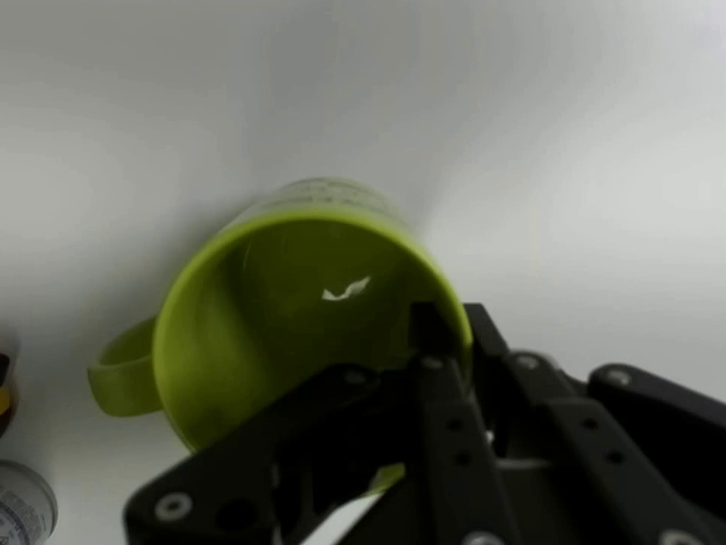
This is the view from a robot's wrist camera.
Question: What's the distance to the spot at pixel (85, 106) from the camera position?
Answer: Depth: 250 mm.

Question: What's the distance to the spot at pixel (599, 202) from the camera position?
Answer: Depth: 258 mm.

Question: What's the distance to the spot at pixel (653, 487) from the camera position?
Answer: Depth: 82 mm.

Question: What's the distance to the mug at (309, 303) from the camera position?
Answer: Depth: 241 mm.

Question: What's the distance to the spot at pixel (668, 110) from the camera position?
Answer: Depth: 248 mm.

Question: What's the distance to the spot at pixel (175, 181) from the camera position?
Answer: Depth: 257 mm.

Question: From where this photo was taken, how far away is the spot at pixel (418, 123)?
Answer: The depth is 250 mm.

Question: What's the distance from my viewpoint to the spot at pixel (549, 227)?
Answer: The camera is 261 mm from the spot at pixel (549, 227).

